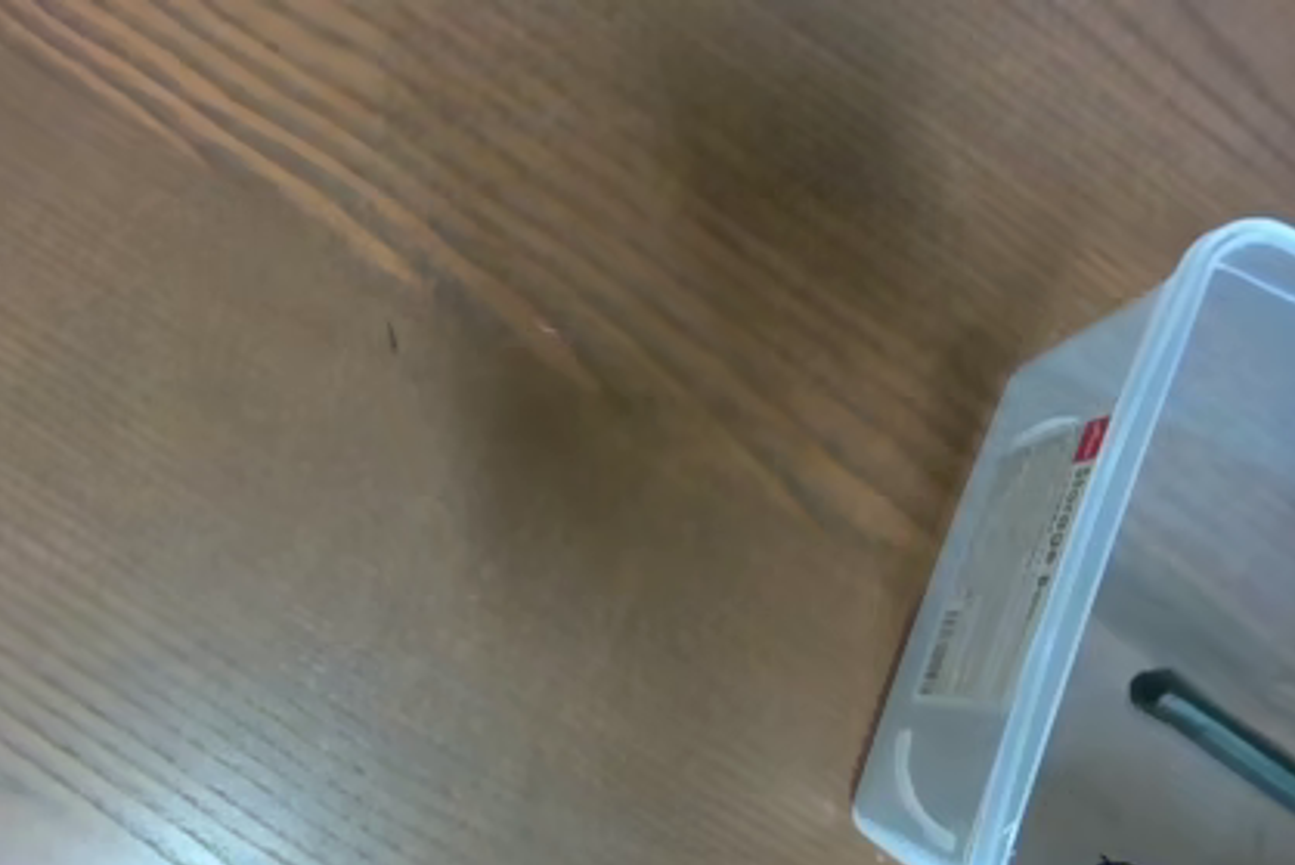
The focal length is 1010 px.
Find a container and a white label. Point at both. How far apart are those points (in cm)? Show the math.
Container: at (1262, 516), depth ≈ 34.4 cm
White label: at (986, 621), depth ≈ 25.5 cm
Difference across the image ≈ 13.5 cm
Depth difference = 34.4 − 25.5 = 8.9 cm
Total distance = √(difference across the image² + depth difference²) = √(13.5² + 8.9²) = 16.2 cm
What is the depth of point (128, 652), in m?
0.288
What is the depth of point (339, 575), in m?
0.298
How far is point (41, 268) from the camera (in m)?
0.292
